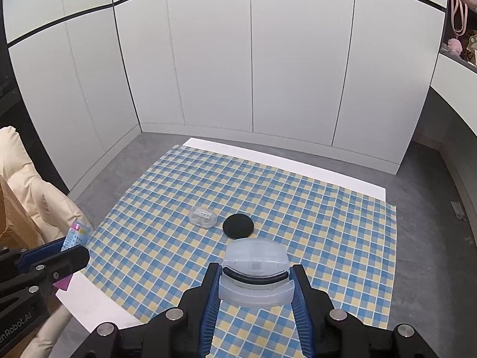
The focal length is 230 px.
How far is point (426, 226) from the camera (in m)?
0.974
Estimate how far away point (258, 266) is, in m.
0.118
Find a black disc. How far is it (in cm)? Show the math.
Location: (238, 226)
Endpoints: (222, 228), (253, 224)
Size in the image = √((253 - 222)² + (228 - 224)²) = 31 px
Physical size ≈ 5.8 cm
Depth = focal length · physical size / size in the image = 230 · 5.8 / 31 = 43.0 cm
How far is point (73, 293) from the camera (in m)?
0.327
